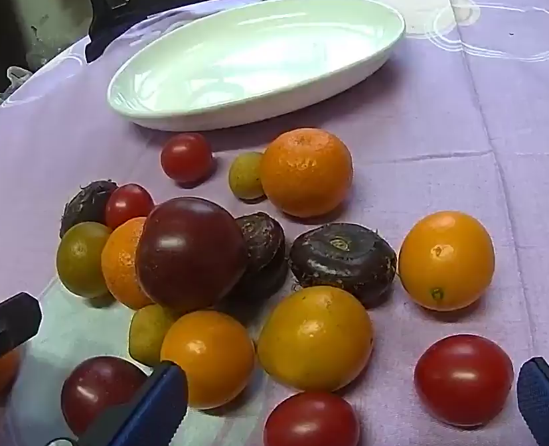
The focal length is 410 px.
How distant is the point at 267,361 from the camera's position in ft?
0.436

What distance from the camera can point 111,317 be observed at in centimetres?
19.3

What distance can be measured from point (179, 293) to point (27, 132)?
1.282ft

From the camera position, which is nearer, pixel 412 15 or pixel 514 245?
pixel 514 245

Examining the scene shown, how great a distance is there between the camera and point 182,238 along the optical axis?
0.136 metres

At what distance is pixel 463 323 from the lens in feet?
0.470

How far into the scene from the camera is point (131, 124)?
1.089 feet

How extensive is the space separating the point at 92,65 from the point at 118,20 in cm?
12.9

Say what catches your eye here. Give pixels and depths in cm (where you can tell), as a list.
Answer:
- white oval dish (352, 60)
- cherry tomato (310, 433): 10.9 cm

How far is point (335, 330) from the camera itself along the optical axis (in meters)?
0.124

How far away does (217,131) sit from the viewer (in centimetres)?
28.3

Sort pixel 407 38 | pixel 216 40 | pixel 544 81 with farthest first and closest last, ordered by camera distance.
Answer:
pixel 216 40, pixel 407 38, pixel 544 81

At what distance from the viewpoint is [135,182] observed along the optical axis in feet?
0.881

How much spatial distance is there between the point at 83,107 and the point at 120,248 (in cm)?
29.9

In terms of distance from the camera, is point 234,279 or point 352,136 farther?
point 352,136

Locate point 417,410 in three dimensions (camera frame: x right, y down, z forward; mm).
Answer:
(48, 66, 125)

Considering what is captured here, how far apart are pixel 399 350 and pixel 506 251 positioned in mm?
69

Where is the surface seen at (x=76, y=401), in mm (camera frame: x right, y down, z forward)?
(-75, 62, 126)
